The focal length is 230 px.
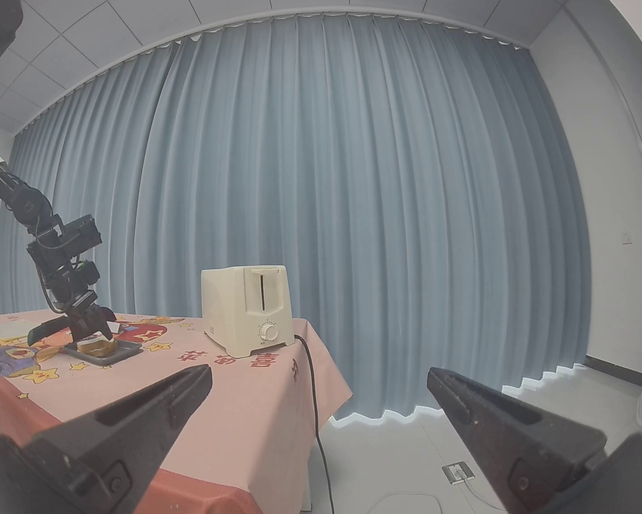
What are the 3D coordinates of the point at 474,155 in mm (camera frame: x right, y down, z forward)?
(918, -611, 1171)

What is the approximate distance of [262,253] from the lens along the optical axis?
1191mm

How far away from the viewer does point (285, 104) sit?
1250 mm

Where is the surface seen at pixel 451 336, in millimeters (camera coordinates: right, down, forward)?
(716, 434, 1134)

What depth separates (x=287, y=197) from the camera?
3.950 feet

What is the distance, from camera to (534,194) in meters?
1.127

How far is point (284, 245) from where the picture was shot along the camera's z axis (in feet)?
3.935

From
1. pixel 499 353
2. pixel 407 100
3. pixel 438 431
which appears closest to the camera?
pixel 438 431

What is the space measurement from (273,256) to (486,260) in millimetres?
1176

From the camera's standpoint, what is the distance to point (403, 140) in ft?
3.916

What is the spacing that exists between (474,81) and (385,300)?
1.621 m

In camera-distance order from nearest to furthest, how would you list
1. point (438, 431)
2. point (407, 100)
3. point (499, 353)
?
1. point (438, 431)
2. point (499, 353)
3. point (407, 100)

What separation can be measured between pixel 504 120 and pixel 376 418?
203.4 centimetres

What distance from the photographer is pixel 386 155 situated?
1207 millimetres

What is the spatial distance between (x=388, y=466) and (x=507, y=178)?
1.662 m

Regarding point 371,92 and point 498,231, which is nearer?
point 498,231

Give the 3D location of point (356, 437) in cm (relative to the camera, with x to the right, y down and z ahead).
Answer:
(18.0, 90.9, 98.5)

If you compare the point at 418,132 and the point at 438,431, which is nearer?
the point at 438,431

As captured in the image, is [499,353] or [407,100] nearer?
[499,353]

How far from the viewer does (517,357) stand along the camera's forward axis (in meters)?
1.072

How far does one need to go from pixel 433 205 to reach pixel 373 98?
73.9 centimetres

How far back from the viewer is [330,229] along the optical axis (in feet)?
3.928

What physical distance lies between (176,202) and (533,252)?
2188 mm
